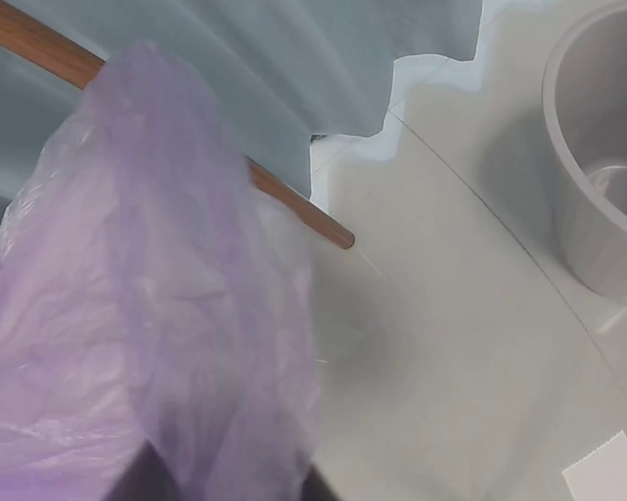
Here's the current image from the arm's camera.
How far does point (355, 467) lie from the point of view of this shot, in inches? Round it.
I'd estimate 18 inches.
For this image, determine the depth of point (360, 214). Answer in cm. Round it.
Roughly 59 centimeters from the viewpoint.
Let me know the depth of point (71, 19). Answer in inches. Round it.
Maybe 10 inches.
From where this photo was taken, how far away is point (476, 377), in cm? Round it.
Maybe 44 centimeters.
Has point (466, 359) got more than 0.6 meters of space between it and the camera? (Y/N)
N
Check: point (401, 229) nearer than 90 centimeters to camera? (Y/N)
Y
